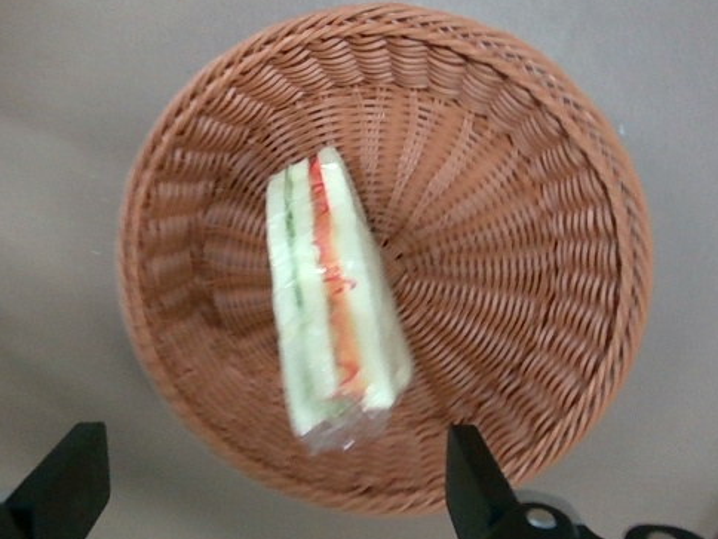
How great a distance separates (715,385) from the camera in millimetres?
374

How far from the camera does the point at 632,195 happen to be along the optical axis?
0.288 m

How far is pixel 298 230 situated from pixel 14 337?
0.259m

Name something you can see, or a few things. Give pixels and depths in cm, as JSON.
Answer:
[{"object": "sandwich", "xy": [330, 300], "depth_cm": 27.7}, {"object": "basket", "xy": [514, 257], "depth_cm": 34.6}]

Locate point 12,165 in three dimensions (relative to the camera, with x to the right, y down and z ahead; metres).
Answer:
(-0.235, -0.070, 0.372)

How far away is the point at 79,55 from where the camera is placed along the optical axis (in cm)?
34.8

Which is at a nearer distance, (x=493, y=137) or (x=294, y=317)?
(x=294, y=317)

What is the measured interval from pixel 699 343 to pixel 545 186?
144mm

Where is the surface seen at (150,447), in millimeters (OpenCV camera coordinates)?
(-156, 133, 426)

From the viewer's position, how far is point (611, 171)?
0.287 metres

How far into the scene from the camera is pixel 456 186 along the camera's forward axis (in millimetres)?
337

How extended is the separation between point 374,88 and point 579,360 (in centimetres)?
19.3

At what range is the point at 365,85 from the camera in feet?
1.083

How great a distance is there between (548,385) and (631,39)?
0.200 metres

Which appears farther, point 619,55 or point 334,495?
point 334,495

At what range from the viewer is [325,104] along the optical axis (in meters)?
0.331

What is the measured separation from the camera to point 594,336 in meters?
0.324

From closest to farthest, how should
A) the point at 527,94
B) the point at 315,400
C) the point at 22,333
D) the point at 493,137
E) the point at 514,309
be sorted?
1. the point at 315,400
2. the point at 527,94
3. the point at 493,137
4. the point at 514,309
5. the point at 22,333
